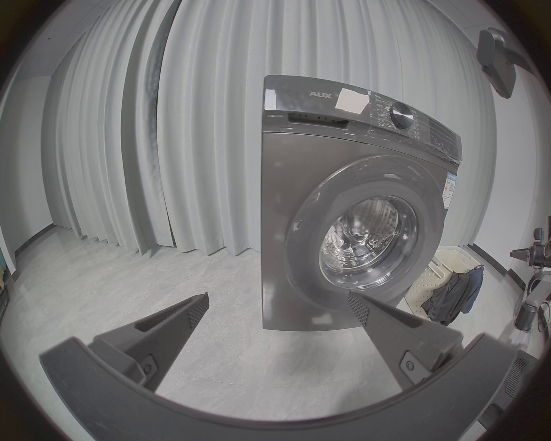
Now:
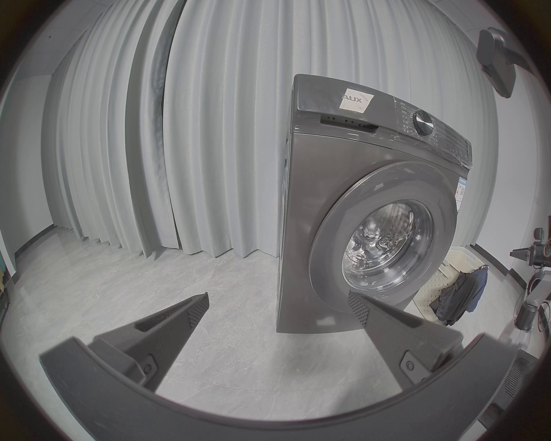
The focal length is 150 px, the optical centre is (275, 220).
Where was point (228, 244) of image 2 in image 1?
[220, 243]
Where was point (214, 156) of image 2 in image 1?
[206, 156]
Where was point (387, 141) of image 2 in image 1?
[360, 136]
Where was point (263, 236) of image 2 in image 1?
[255, 234]
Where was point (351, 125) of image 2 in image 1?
[323, 121]
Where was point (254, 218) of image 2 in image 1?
[246, 216]
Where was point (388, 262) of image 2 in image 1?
[372, 261]
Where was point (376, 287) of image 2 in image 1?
[357, 287]
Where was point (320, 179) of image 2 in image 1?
[291, 175]
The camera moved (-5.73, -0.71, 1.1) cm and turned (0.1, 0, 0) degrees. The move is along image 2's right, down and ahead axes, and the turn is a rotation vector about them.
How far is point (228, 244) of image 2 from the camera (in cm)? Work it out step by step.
Same point in image 1: (220, 243)
Lens distortion: small
Without the rotation = (220, 243) rotated by (-0.1, 0, 0) degrees = (220, 243)
Shift in x = 220 - 228 = -8 px, too small to triangulate
Depth by eye: about 102.8 cm
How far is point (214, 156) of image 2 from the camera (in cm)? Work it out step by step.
Same point in image 1: (206, 156)
Lens distortion: too large to triangulate
Depth by eye: about 76.7 cm
